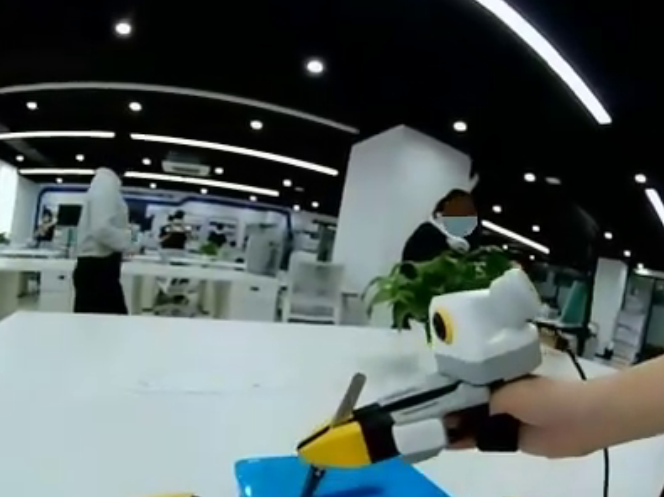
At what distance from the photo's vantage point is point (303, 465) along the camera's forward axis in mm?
285

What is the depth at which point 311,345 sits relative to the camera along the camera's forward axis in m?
0.956

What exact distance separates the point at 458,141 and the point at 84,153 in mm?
5638

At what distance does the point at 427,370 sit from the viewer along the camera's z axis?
85.4 cm

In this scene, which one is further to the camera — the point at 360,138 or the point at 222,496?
the point at 360,138

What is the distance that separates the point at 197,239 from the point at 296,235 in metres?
1.510

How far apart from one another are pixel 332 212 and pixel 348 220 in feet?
4.911

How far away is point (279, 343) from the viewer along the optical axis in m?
0.922

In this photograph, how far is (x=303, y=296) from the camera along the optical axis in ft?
9.857

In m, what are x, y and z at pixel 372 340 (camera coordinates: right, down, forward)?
(0.133, 0.300, 1.131)

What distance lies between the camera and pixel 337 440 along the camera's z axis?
20.2 cm

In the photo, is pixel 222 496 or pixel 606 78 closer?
pixel 222 496

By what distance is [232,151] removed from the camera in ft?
16.956

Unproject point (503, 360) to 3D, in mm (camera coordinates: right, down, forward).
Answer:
(112, 69, 202)

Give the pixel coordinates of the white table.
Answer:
(49, 415)

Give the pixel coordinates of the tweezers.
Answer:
(310, 487)

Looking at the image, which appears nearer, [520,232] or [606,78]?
[606,78]

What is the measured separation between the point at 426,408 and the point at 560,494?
1.033ft

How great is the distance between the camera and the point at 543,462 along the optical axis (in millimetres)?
385
